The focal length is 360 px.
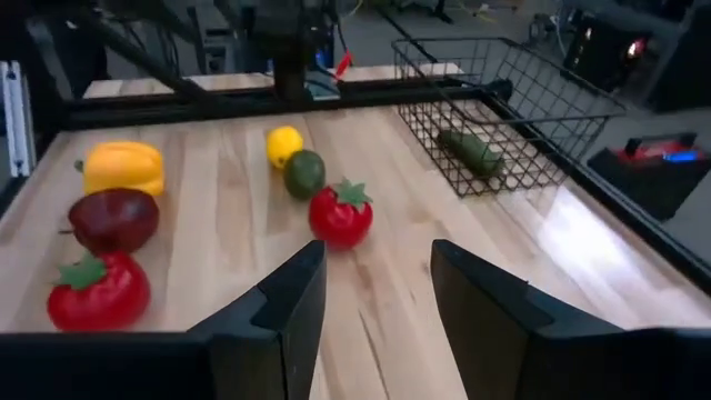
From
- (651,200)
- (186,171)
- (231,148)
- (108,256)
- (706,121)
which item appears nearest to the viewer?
(108,256)

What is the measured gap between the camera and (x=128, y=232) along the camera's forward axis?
1.155 ft

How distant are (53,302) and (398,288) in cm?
28.5

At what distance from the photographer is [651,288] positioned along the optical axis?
14.91 inches

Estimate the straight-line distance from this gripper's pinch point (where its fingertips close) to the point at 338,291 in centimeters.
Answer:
25.8

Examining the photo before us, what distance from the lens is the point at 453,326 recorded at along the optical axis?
0.089m

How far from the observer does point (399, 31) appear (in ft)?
11.874

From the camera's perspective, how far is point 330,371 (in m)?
0.295

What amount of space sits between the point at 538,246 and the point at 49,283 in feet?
1.673

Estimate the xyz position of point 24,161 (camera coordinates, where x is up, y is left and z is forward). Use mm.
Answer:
(47, 425, 465)

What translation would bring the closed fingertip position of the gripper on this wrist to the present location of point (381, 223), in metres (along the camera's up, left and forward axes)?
(-0.012, -0.023, 0.321)

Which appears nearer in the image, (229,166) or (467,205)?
(467,205)

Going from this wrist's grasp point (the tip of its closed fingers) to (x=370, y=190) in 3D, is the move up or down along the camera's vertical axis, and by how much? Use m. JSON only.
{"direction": "up", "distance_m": 0.028}

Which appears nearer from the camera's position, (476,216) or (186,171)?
(476,216)

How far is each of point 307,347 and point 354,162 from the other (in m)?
0.454

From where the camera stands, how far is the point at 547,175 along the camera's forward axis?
521 mm

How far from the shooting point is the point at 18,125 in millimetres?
467

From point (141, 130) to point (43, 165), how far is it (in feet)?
0.432

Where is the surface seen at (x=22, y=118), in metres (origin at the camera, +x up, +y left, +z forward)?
(0.104, 0.432, 0.470)

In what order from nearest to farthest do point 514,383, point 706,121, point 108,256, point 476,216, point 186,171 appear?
point 514,383
point 108,256
point 476,216
point 186,171
point 706,121

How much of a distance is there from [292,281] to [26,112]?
59.4 cm

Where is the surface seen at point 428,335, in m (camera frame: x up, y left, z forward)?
(-0.123, -0.068, 0.325)

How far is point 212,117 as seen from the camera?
59.3cm

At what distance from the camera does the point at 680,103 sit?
267.7 centimetres

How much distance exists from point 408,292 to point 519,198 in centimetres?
22.7

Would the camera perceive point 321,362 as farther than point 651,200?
No

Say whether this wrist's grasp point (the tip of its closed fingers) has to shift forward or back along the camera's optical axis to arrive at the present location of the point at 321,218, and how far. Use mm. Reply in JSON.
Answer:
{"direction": "forward", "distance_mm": 250}
